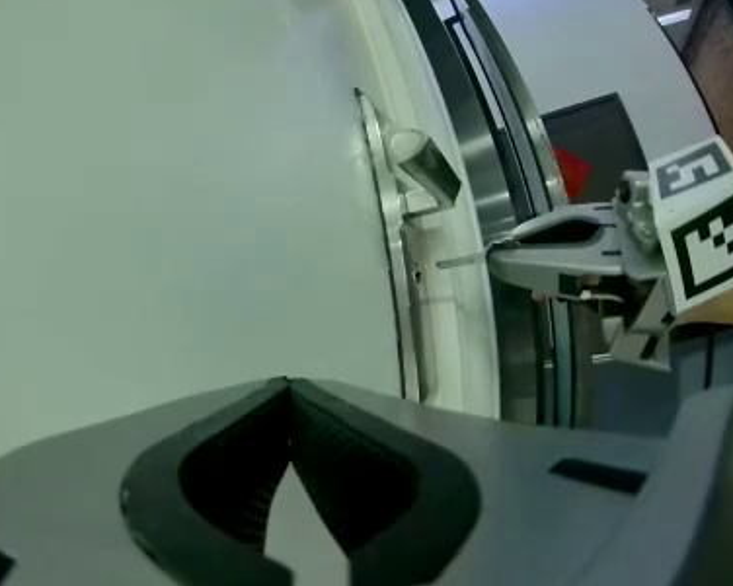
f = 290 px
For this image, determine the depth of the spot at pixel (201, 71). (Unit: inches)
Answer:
4.1
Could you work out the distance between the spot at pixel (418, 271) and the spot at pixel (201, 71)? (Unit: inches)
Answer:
9.7
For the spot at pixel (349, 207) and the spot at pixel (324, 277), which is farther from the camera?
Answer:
spot at pixel (349, 207)
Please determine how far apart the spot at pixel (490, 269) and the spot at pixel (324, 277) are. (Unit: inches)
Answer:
5.8
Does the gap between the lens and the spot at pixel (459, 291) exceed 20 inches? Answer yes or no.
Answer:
No
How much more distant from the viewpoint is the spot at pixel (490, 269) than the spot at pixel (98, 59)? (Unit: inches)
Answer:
7.5
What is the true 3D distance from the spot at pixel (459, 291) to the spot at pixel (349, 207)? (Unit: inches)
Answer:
7.1
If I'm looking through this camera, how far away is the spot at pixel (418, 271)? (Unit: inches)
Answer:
11.6
